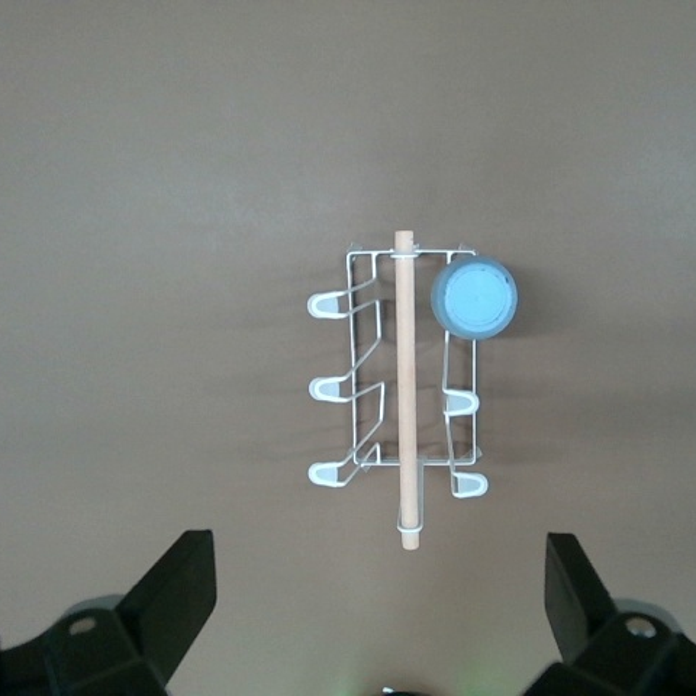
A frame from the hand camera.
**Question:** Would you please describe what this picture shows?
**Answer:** A white wire rack with a wooden rod down its middle and a round blue cup-like object at its upper right sits on a plain greyish-brown surface, with two dark gripper fingers at the bottom of the view.

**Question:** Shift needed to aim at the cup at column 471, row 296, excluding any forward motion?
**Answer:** About 0.053m right and 0.083m up.

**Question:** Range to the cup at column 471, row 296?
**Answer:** That's 0.427m.

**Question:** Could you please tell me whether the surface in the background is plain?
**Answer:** Yes, it is plain.

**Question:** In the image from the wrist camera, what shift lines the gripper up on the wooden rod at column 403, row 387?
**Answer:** Just 0.001m right and 0.014m up.

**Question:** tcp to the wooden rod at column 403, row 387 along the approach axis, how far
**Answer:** Approx. 0.265m.

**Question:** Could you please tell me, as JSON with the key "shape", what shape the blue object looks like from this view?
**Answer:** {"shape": "round"}

